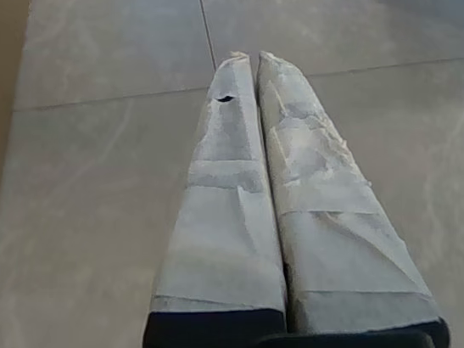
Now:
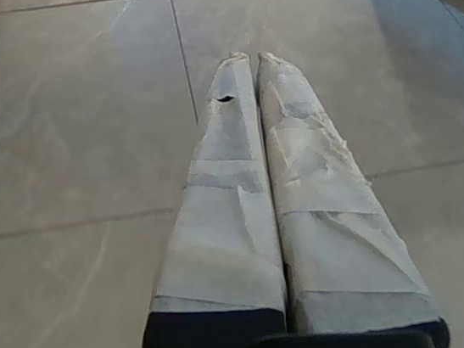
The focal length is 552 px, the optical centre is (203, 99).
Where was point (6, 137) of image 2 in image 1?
[46, 40]
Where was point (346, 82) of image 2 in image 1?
[335, 4]
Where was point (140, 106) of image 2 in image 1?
[159, 19]
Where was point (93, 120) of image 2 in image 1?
[119, 29]
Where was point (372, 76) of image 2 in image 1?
[358, 0]
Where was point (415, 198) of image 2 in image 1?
[385, 87]
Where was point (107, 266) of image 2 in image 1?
[130, 129]
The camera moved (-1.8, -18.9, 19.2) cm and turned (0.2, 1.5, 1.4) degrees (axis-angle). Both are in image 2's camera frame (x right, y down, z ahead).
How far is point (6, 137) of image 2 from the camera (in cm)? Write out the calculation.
In image 1: (46, 40)
Lens distortion: small
With the camera's turn undone = (46, 40) rotated by (-0.2, -1.5, -1.4) degrees = (29, 46)
Parallax in y = 46 − 137 = -91 px
Pixels from centre = 46 − 99 = -53 px
Depth = (focal length × move down − pixels from centre × move ahead) ÷ parallax = (552 × (-18.9) − (-53) × 19.2) ÷ (-91) = (-10432.8 − (-1017.6)) ÷ (-91) = -9415.2 ÷ (-91) = 103.5 cm
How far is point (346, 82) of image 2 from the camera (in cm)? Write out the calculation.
In image 1: (335, 4)
Lens distortion: small
With the camera's turn undone = (335, 4) rotated by (-0.2, -1.5, -1.4) degrees = (317, 4)
Parallax in y = 4 − 82 = -78 px
Pixels from centre = 4 − 99 = -95 px
Depth = (focal length × move down − pixels from centre × move ahead) ÷ parallax = (552 × (-18.9) − (-95) × 19.2) ÷ (-78) = (-10432.8 − (-1824)) ÷ (-78) = -8608.8 ÷ (-78) = 110.4 cm
